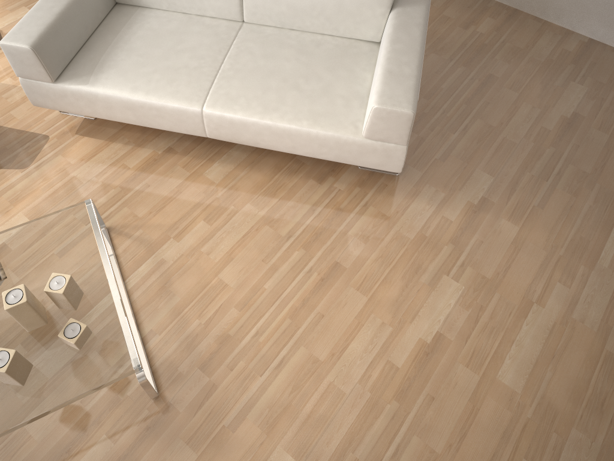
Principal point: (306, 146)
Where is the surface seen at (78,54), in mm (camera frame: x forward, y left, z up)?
(2454, 1066, 427)

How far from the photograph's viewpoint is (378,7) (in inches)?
94.6

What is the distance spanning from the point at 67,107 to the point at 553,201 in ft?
7.53

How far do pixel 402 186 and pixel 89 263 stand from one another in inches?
54.2

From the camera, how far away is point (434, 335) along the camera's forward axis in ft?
6.61

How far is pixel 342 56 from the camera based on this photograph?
96.7 inches

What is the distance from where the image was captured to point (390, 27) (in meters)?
2.32

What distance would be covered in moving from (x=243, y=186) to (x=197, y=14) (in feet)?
2.97

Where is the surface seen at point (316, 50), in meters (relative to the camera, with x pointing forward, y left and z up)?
(2.48, -0.05, 0.45)

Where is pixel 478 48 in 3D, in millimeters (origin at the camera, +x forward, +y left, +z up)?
(3129, -1020, 584)

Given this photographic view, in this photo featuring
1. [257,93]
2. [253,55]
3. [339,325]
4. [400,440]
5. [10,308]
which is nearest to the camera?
[10,308]

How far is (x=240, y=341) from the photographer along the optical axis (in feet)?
6.53

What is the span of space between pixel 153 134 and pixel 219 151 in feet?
1.19

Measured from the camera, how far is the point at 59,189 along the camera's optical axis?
2.43m

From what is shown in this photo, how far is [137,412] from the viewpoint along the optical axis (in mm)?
1825

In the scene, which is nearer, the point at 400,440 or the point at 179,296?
the point at 400,440

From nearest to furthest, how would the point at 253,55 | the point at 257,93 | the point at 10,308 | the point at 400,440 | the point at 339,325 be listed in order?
1. the point at 10,308
2. the point at 400,440
3. the point at 339,325
4. the point at 257,93
5. the point at 253,55

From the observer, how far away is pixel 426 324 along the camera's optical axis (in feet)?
6.69

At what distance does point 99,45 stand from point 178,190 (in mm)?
786

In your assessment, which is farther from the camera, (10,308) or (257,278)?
(257,278)

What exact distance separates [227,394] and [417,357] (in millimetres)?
707

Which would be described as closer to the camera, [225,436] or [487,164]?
[225,436]

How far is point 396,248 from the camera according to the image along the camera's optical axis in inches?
88.7
